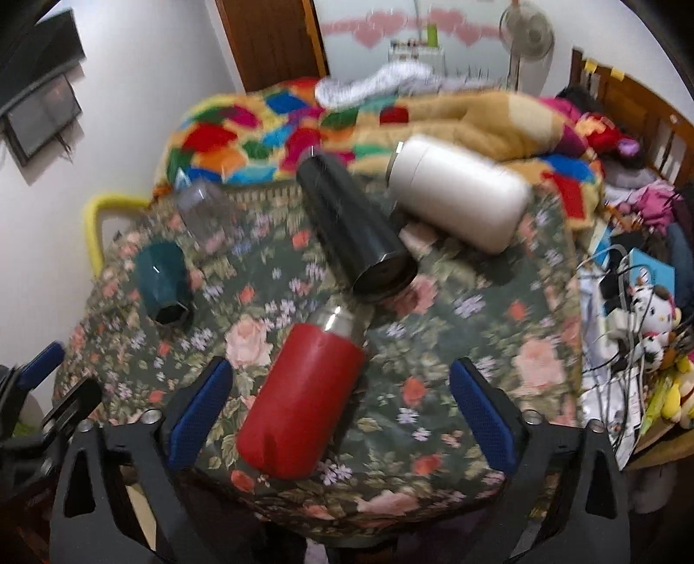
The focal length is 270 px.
> What depth would a depth sensor at the camera report for the spot at (534, 319)? Answer in millimetres. Answer in a sentence.
The z-distance from the camera to the spot at (534, 319) is 201 mm.
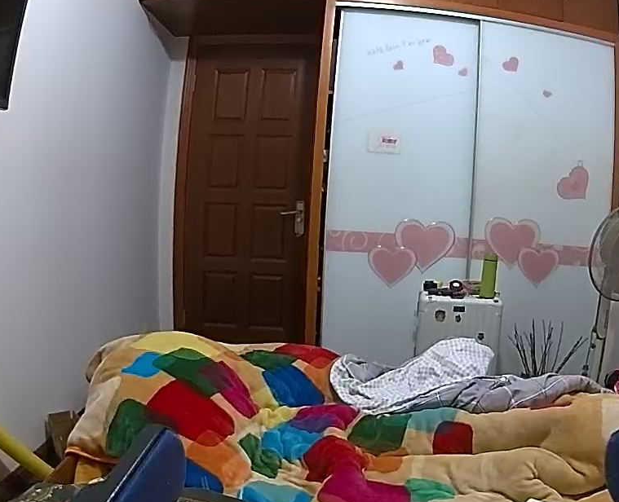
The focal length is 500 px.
> What depth would a depth sensor at the camera report for the spot at (477, 60)? Answer in millimetres. Answer in a sentence.
The z-distance from the camera to the spot at (477, 60) is 2265 mm.
